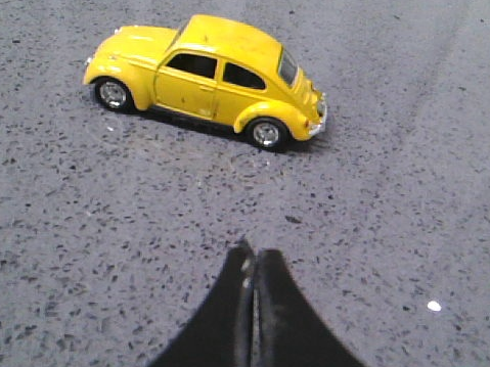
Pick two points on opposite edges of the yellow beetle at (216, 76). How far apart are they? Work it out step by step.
Actual span ≈ 10.4 cm
Edge pixels: (99, 47), (325, 103)
Apparent span = √((325 − 99)² + (103 − 47)²) = 233 px
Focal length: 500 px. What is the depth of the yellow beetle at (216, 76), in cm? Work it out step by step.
Distance from the camera = focal length × actual span ÷ apparent span = 500 × 10.4 ÷ 233 = 22.3 cm
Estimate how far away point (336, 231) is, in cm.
19.0
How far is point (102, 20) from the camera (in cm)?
28.6
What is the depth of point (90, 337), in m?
0.14
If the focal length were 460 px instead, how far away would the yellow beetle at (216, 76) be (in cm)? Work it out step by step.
Distance from the camera = focal length × actual span ÷ apparent span = 460 × 10.4 ÷ 233 = 20.5 cm
